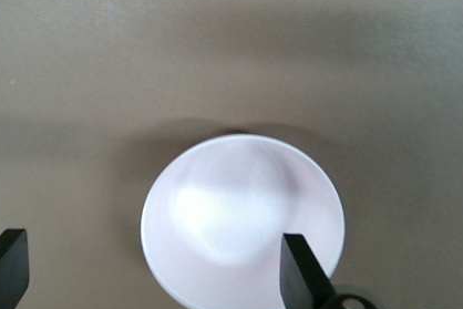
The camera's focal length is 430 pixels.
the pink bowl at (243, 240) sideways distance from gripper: Right by 53 millimeters
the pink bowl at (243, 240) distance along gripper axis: 130 millimeters
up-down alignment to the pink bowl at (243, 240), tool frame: Down by 51 millimeters
